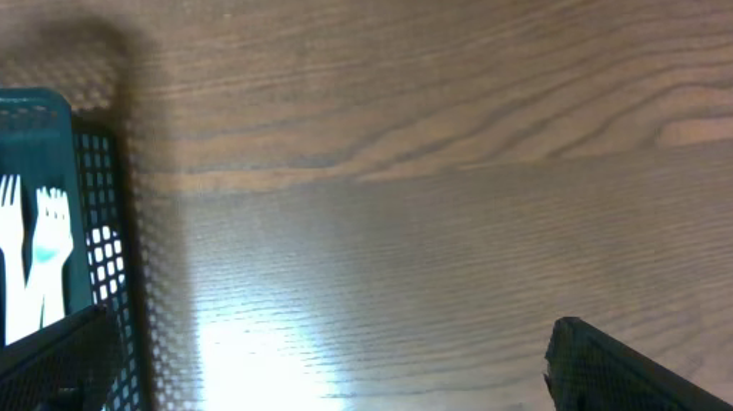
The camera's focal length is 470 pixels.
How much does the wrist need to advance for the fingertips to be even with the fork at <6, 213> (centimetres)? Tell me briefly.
22.6 centimeters from the fingertips.
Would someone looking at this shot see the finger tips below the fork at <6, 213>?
Yes.
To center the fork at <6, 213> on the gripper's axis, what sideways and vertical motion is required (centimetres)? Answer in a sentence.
It's 24.2 centimeters left and 9.4 centimeters down in the gripper's frame.
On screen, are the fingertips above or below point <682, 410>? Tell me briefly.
In the picture, the fingertips are above point <682, 410>.
